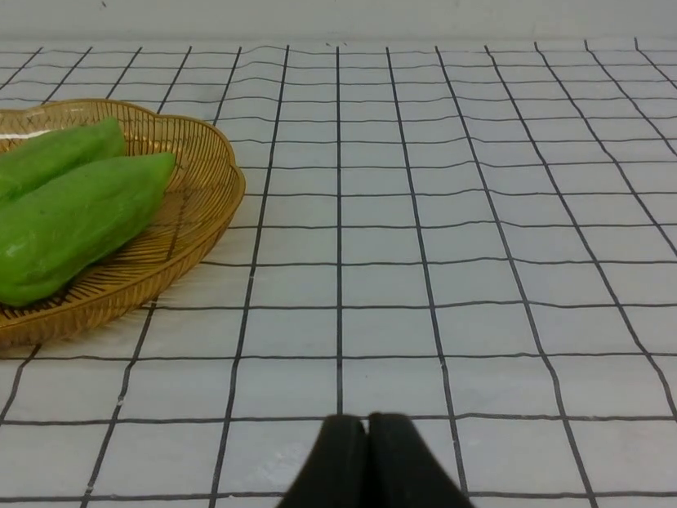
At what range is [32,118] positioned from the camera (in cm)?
49.3

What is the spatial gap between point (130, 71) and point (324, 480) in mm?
648

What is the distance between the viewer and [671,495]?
0.286 m

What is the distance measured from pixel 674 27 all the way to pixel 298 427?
0.635m

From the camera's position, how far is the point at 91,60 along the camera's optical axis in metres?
0.704

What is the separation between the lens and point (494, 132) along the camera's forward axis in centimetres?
57.1

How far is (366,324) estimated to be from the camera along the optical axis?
372 mm

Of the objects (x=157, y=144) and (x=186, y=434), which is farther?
(x=157, y=144)

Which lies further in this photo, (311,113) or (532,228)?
(311,113)

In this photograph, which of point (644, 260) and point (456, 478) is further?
point (644, 260)

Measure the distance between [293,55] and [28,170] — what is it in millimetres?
359

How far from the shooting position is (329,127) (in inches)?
22.66

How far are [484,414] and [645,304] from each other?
126 mm

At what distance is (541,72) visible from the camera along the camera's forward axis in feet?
2.237

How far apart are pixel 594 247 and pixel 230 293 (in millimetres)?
213

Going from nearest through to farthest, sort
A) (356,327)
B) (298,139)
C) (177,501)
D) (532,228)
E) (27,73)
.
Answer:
(177,501)
(356,327)
(532,228)
(298,139)
(27,73)

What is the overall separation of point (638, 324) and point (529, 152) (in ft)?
0.661

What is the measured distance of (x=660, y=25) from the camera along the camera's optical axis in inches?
29.43

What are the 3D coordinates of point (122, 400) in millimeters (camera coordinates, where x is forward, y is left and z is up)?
(326, 96, -65)

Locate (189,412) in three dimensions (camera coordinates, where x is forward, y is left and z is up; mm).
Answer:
(321, 65, -69)

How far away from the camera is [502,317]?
378 mm

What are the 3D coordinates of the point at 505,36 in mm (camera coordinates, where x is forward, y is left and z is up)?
(752, -167, 218)

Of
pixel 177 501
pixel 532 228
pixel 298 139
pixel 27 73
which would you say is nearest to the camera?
pixel 177 501
